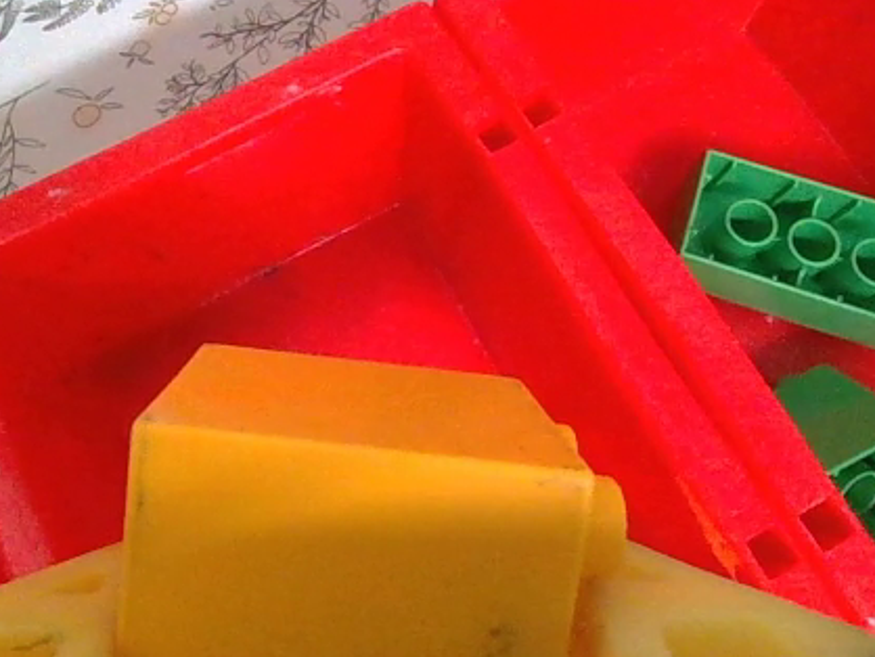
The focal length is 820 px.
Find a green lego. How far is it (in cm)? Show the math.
Pixel: (842, 262)
Edges: (798, 322), (839, 188)
Size in pixels = √((839 - 798)² + (322 - 188)²) = 140 px
Actual size ≈ 3.6 cm
Depth = focal length · actual size / size in pixels = 820 · 3.6 / 140 = 21.1 cm
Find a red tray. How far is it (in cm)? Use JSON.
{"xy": [790, 9], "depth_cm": 22.6}
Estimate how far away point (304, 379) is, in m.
0.087
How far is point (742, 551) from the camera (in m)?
0.134
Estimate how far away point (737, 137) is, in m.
0.237
